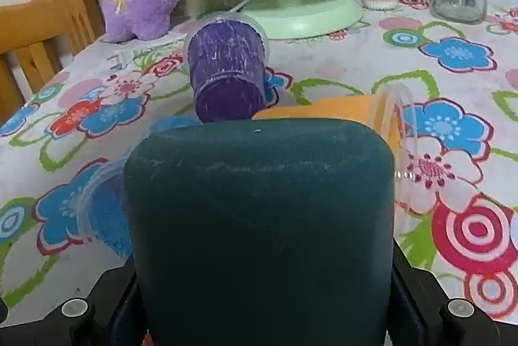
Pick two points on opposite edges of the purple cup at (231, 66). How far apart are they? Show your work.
Physical size ≈ 6.0 cm
Endpoints: (189, 70), (264, 64)
Size in the image = √((264 - 189)² + (70 - 64)²) = 75 px
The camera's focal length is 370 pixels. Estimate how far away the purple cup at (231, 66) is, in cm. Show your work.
Distance from the camera = focal length × physical size / size in the image = 370 × 6.0 / 75 = 29.6 cm
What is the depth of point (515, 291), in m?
0.140
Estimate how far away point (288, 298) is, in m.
0.074
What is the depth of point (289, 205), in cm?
7.3
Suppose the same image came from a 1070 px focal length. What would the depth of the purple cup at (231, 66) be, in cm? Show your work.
Distance from the camera = focal length × physical size / size in the image = 1070 × 6.0 / 75 = 85.6 cm
